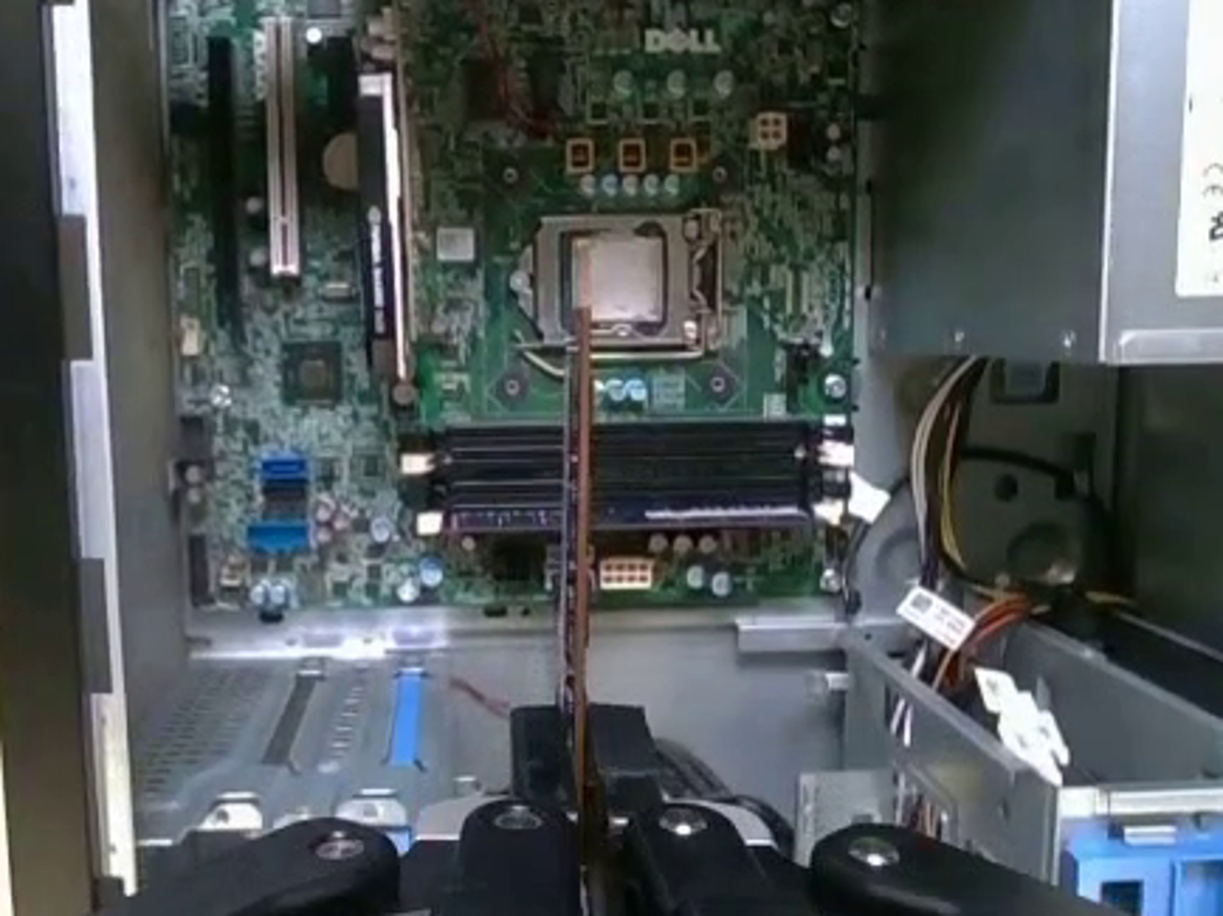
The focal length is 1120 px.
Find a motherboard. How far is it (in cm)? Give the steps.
Pixel: (604, 190)
Edge pixels: (172, 272), (851, 253)
Span in pixels = √((851 − 172)² + (272 − 253)²) = 679 px
Physical span ≈ 24.4 cm
Distance = focal length × physical span / span in pixels = 1120 × 24.4 / 679 = 40.2 cm
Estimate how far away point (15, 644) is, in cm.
25.1
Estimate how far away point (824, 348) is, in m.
0.397
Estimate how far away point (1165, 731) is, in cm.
30.3
